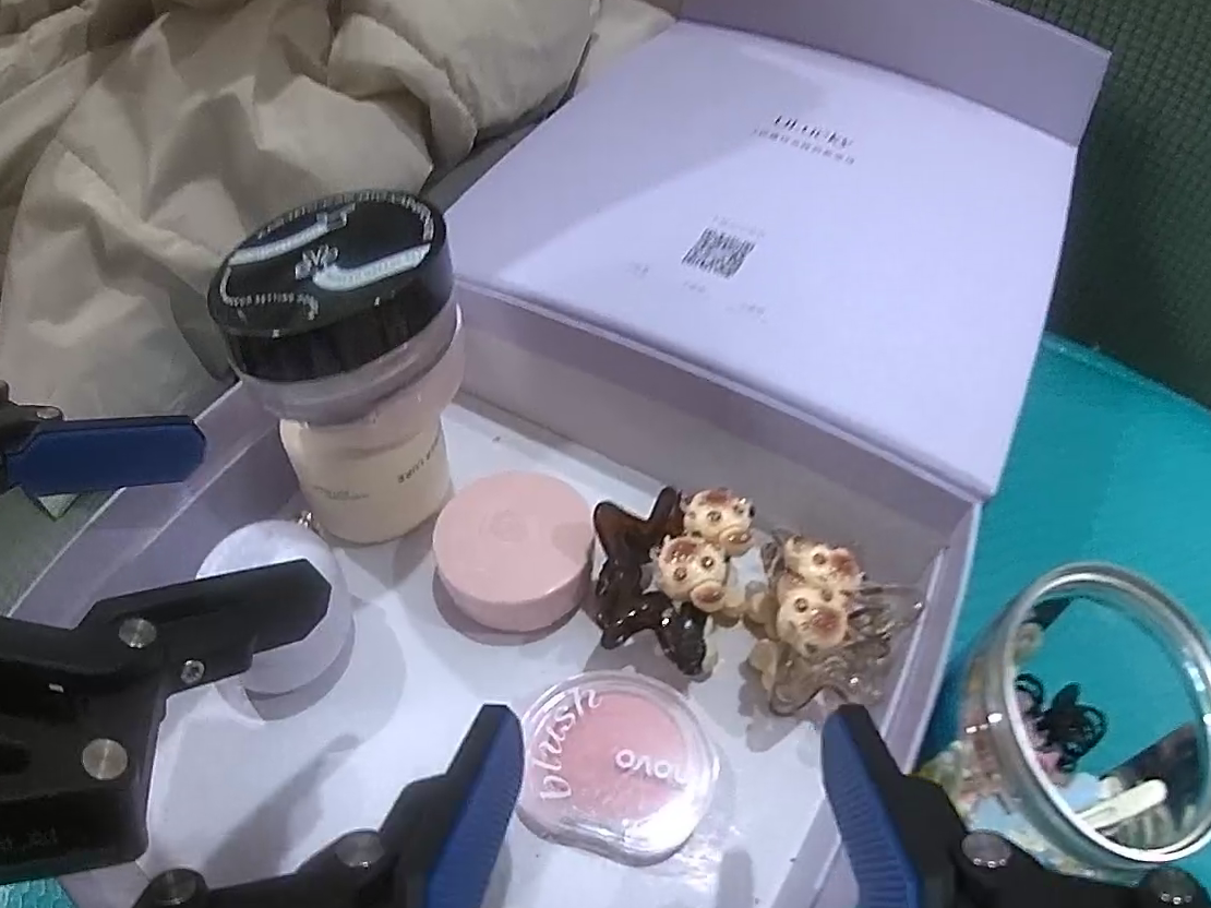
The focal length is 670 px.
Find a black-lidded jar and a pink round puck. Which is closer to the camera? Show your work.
Black-lidded jar: pixel (334, 311), depth: about 13.1 cm
Pink round puck: pixel (515, 538), depth: about 19.5 cm
Compare the depths: 13.1 < 19.5
Closer: black-lidded jar
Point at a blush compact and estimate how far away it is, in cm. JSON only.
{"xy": [619, 760], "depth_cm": 17.2}
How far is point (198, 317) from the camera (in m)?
0.22
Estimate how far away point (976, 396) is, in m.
0.19
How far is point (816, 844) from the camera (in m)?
0.16
